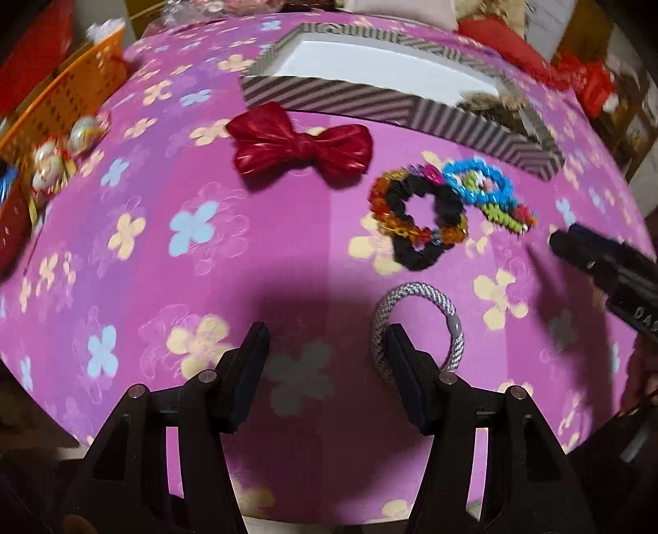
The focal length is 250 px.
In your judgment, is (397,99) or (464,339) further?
(397,99)

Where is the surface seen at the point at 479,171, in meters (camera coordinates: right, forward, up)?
(0.128, 0.171, 0.081)

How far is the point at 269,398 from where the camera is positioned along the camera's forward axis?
11.4cm

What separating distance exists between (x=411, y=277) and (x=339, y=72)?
24.8 cm

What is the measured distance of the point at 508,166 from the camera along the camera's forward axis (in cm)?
18.7

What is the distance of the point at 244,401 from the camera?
7.7cm

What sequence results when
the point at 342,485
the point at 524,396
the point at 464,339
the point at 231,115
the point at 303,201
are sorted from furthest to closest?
the point at 231,115 > the point at 303,201 > the point at 464,339 > the point at 342,485 > the point at 524,396

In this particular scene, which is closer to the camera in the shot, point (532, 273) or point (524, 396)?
point (524, 396)

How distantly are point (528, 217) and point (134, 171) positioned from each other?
0.329 m

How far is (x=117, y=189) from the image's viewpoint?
0.529ft

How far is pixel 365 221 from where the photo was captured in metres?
0.154

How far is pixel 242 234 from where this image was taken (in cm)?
14.7

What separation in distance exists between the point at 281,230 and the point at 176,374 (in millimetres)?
105

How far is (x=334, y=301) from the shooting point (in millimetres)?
134

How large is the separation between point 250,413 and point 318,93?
0.229 metres

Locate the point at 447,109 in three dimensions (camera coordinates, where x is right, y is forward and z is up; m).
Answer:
(0.098, 0.158, 0.129)

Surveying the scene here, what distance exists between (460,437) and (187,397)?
0.081 metres

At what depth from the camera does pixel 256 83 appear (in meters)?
0.165

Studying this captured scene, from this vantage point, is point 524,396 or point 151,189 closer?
point 524,396

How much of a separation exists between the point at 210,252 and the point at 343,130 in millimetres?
126

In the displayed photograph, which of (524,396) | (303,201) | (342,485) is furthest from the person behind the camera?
(303,201)

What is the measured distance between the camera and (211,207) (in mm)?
154

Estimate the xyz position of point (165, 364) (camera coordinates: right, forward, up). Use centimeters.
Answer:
(-9.1, 11.6, -5.4)
